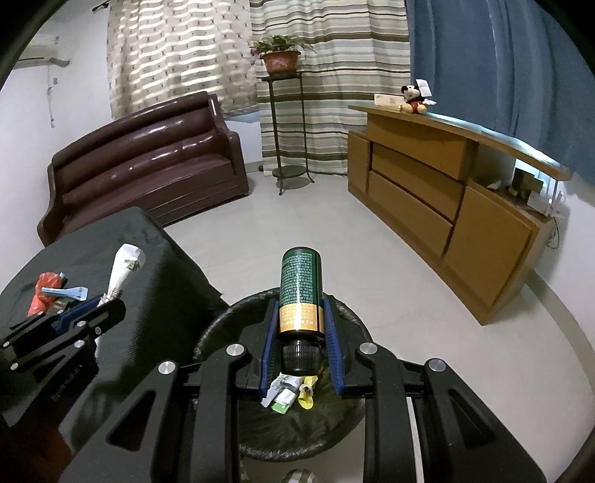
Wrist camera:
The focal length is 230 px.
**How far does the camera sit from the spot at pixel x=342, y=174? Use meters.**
1.97 m

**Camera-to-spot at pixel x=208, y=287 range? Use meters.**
0.34 m

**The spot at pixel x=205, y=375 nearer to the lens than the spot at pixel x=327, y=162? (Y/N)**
Y

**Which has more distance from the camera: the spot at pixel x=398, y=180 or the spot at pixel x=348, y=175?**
The spot at pixel x=348, y=175

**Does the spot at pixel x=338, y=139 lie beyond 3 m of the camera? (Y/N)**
N

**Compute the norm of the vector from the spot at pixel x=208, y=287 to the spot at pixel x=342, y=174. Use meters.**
1.87 m

